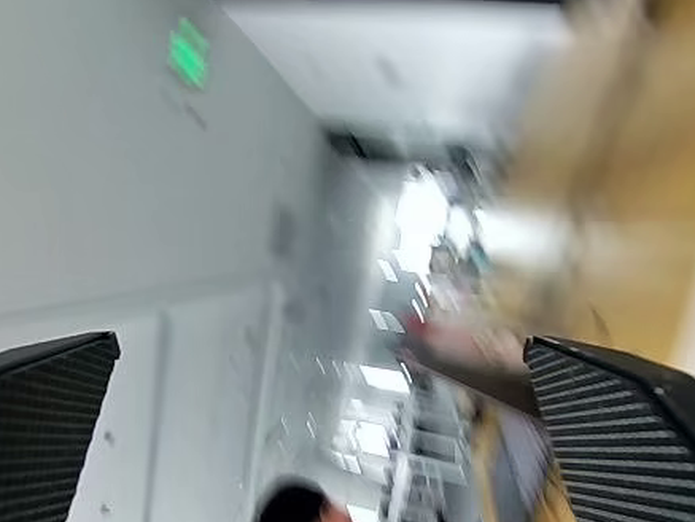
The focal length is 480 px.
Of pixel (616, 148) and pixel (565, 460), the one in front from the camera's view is pixel (565, 460).
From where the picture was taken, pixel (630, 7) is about 60.5 cm away.
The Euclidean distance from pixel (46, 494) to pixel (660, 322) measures 46.4 cm.
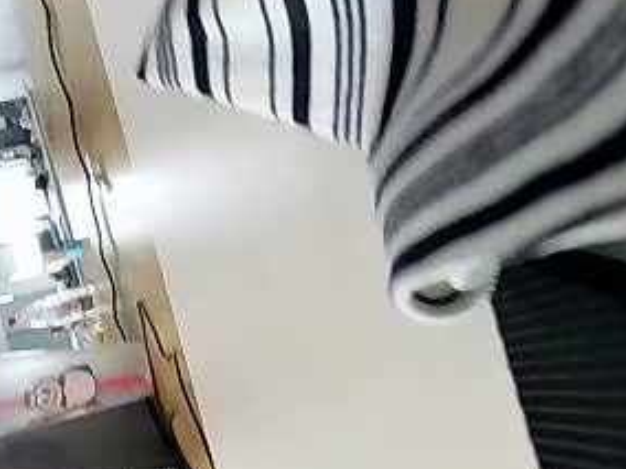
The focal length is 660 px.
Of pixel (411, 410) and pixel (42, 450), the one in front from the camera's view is pixel (411, 410).
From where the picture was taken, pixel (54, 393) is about 61.1 cm away.
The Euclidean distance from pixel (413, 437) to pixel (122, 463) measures 50.8 cm.
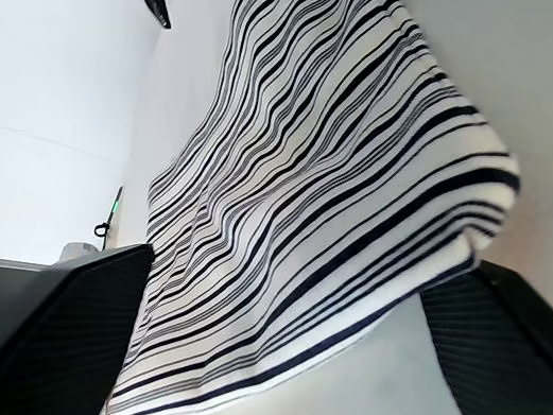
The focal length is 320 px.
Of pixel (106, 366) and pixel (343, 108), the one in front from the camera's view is pixel (106, 366).
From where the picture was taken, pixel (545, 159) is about 9.4 cm away.
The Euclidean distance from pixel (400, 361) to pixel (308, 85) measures 13.5 cm.
